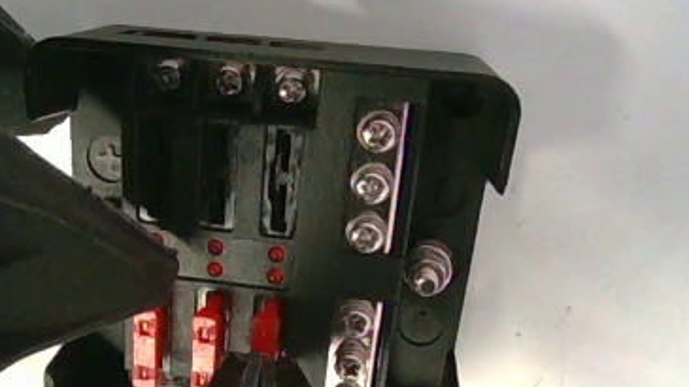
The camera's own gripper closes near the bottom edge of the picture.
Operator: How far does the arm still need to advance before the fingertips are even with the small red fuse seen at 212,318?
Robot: Around 0.6 cm.
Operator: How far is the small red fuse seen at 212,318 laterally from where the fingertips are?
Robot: 0.6 cm left.
